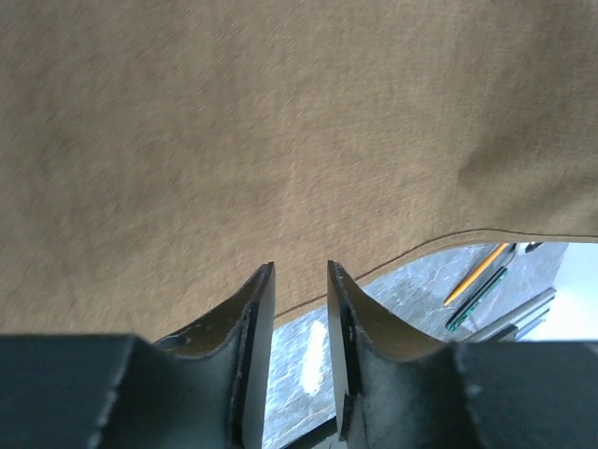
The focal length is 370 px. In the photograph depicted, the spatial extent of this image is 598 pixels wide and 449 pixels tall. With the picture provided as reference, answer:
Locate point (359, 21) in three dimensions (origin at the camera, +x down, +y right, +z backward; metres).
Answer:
(-0.111, 0.030, -0.197)

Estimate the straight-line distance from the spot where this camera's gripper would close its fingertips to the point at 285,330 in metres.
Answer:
0.109

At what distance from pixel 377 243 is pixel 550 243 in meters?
0.467

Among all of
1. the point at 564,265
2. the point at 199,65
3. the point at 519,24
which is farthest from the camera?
the point at 564,265

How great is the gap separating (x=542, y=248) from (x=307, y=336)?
48.2 centimetres

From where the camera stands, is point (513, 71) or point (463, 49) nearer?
point (463, 49)

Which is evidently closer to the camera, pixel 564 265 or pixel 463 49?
pixel 463 49

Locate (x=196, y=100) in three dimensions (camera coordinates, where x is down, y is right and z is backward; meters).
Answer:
(-0.054, -0.046, -0.157)

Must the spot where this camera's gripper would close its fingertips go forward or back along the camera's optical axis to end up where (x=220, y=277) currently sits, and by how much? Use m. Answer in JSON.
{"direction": "forward", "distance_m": 0.047}

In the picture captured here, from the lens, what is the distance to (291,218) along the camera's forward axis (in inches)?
8.36

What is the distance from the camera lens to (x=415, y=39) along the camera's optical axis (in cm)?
22.9

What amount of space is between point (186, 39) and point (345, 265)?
0.560 feet

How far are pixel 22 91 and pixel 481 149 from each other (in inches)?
12.78

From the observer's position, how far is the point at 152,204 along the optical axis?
160 mm

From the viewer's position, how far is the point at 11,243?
13.2cm

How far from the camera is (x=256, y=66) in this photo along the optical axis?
16.9 centimetres

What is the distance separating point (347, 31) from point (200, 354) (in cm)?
18.7

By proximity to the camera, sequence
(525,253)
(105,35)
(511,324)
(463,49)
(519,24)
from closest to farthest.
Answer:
1. (105,35)
2. (463,49)
3. (519,24)
4. (525,253)
5. (511,324)

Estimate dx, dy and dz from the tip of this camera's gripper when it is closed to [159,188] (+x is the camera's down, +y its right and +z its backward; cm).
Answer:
(-3.5, -6.2, -1.0)

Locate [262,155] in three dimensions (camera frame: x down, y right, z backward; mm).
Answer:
(-36, -21, -187)

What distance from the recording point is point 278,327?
0.234 m

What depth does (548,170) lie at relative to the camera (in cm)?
32.5

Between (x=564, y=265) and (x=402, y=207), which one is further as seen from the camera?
(x=564, y=265)

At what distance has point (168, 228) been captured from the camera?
169 mm

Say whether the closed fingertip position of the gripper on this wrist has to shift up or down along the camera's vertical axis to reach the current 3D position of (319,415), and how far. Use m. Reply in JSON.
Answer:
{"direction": "down", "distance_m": 0.143}

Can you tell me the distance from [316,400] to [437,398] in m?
0.292

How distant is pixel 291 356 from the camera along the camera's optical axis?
0.260 meters
